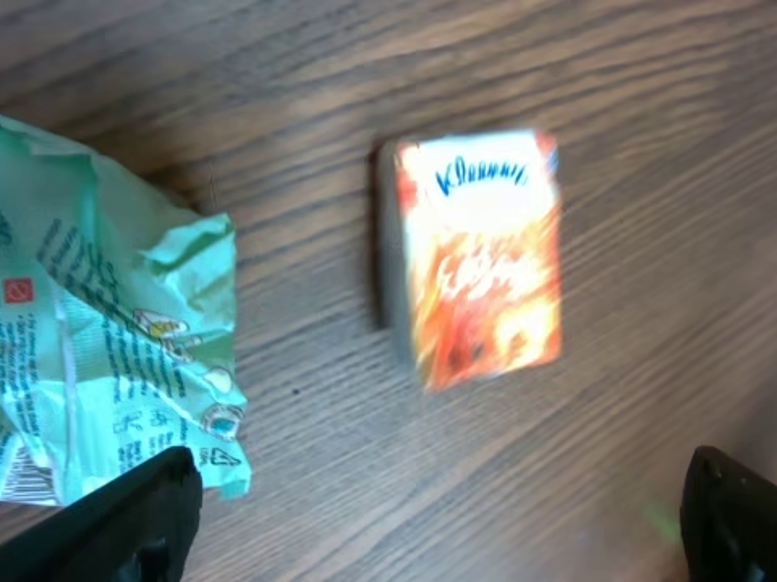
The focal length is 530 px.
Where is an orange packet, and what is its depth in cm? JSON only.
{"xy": [468, 185], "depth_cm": 15.4}
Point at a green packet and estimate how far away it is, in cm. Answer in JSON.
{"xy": [80, 269], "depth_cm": 10.6}
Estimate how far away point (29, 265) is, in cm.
10.9
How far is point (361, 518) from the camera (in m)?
0.216
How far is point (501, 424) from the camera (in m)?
0.229
